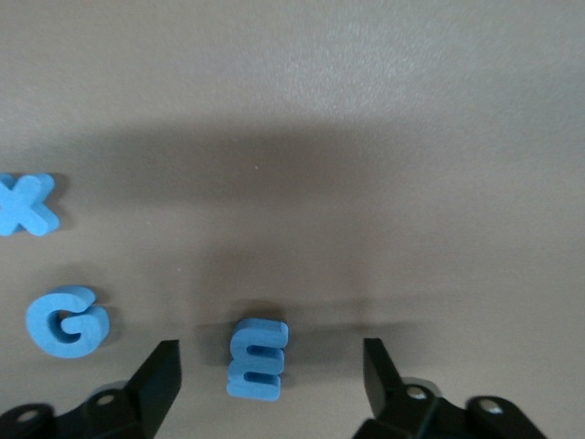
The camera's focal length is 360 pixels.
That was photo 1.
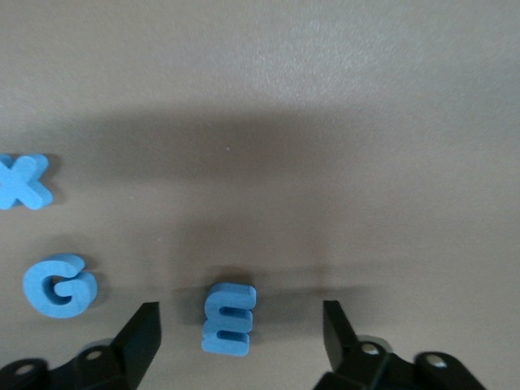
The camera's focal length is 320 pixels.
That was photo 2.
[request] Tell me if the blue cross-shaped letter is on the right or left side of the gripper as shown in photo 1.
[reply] left
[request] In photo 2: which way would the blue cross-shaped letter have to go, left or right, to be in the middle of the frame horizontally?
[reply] right
